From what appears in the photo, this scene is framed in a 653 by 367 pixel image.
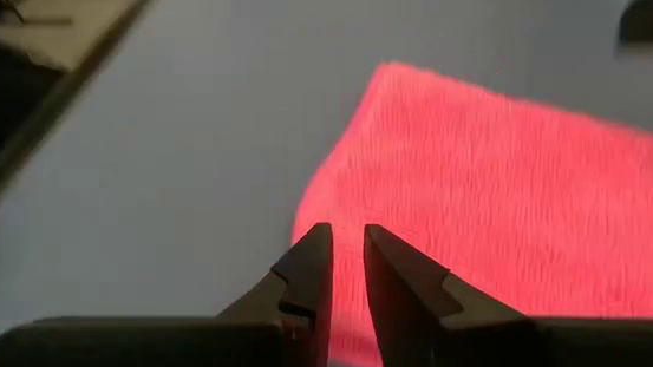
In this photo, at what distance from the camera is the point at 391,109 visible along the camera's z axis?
0.700 ft

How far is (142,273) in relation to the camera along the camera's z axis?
16.7 cm

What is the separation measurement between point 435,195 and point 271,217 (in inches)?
3.10

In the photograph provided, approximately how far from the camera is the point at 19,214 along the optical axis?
18.3 centimetres

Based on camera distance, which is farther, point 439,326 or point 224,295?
point 224,295

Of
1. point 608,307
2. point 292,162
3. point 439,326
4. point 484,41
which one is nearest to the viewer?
point 439,326

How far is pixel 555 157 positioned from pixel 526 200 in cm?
3.4

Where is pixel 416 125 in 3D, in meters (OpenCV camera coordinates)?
(0.048, -0.031, 0.207)

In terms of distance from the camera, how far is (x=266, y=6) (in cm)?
29.3

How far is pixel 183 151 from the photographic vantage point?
0.208 metres

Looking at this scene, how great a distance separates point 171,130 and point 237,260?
9.4 centimetres

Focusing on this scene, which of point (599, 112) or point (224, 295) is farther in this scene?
point (599, 112)

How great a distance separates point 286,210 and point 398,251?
0.357 ft

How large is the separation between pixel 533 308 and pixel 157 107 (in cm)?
22.0

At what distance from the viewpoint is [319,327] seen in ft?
0.218

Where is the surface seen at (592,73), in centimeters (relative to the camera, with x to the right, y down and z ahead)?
(16.9, -7.0, 24.8)

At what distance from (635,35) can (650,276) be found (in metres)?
0.097

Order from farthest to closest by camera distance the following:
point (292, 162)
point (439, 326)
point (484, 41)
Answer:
point (484, 41) → point (292, 162) → point (439, 326)

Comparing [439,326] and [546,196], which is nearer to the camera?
[439,326]

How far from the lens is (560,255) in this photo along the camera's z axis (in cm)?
16.6

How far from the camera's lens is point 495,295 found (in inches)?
6.18

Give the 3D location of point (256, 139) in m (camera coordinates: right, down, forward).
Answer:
(-0.040, -0.025, 0.213)

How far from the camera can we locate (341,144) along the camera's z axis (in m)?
0.207
